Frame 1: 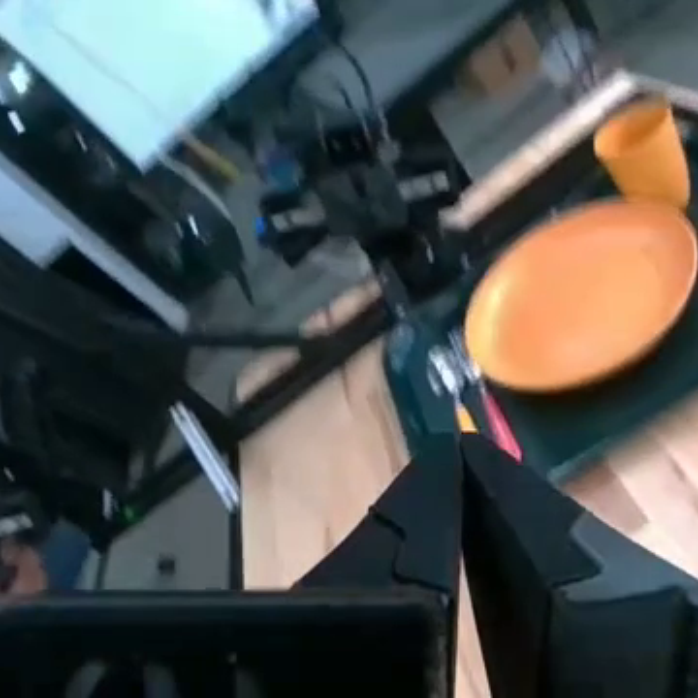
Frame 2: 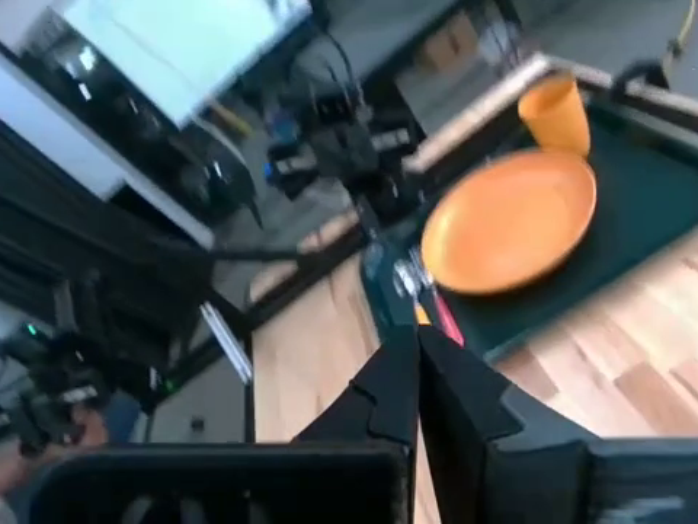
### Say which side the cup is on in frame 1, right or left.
right

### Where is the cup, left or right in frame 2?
right

